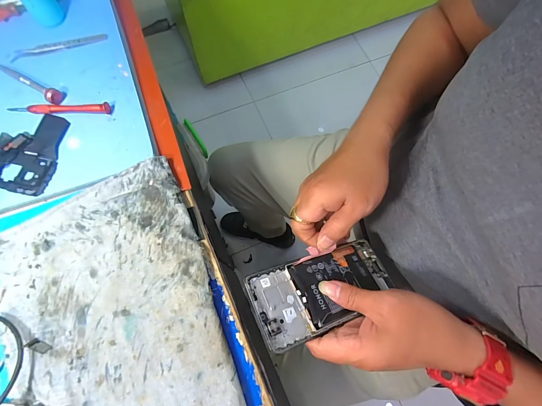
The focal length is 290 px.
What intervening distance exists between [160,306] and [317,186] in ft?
0.639

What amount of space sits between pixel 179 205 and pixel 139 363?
155 millimetres

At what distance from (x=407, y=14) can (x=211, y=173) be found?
4.959 ft

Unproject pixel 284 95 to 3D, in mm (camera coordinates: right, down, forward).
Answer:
(63, -510, 1366)

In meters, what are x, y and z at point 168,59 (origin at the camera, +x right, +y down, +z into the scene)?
(-0.477, -0.670, 1.339)

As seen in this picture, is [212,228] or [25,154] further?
[212,228]

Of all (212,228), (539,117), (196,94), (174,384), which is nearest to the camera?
(539,117)

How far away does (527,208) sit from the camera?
233mm

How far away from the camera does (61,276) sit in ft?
0.947

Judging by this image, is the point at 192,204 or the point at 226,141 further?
the point at 226,141

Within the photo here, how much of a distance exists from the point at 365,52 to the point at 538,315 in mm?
1512

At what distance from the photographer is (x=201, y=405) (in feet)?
0.845

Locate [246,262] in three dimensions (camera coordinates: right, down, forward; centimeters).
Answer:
(-9.2, 22.6, 108.4)

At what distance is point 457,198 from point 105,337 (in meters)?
0.380

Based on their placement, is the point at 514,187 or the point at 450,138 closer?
the point at 514,187

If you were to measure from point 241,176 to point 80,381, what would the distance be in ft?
1.383

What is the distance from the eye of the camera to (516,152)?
23.5cm

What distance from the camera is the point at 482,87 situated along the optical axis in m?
0.257

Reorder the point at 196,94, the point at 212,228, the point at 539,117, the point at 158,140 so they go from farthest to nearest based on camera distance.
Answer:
the point at 196,94
the point at 212,228
the point at 158,140
the point at 539,117

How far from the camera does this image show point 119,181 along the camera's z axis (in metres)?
0.313

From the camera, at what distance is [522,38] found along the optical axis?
0.739ft

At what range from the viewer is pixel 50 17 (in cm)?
36.6

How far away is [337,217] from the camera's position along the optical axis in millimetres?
289
